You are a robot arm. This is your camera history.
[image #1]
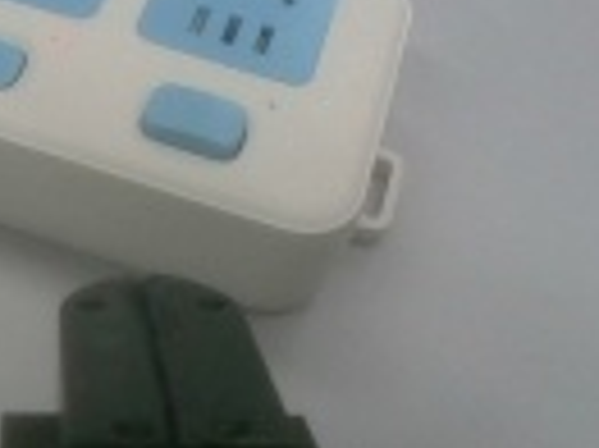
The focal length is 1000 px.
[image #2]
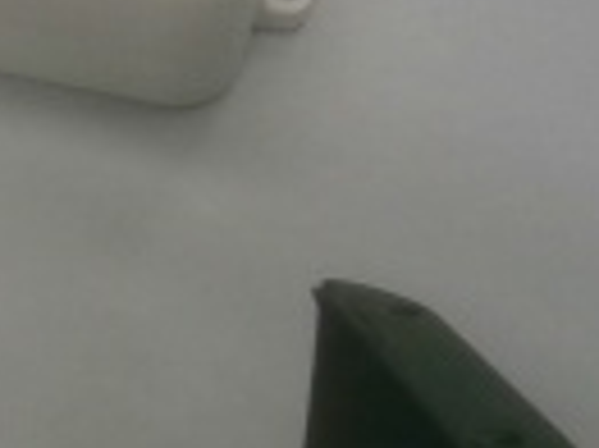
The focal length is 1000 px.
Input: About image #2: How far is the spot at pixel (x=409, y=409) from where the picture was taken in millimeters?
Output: Approx. 83 millimeters
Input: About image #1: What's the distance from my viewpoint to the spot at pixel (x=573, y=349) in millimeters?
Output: Approx. 210 millimeters
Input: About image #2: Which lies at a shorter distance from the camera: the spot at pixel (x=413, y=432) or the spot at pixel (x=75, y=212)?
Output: The spot at pixel (x=413, y=432)
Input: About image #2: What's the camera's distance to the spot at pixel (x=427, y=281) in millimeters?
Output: Approx. 170 millimeters
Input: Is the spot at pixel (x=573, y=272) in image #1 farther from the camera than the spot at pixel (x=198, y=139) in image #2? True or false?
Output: True
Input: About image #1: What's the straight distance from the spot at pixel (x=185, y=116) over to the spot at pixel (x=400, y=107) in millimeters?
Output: Approx. 72 millimeters
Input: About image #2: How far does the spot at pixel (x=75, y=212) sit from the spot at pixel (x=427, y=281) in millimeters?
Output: Approx. 59 millimeters
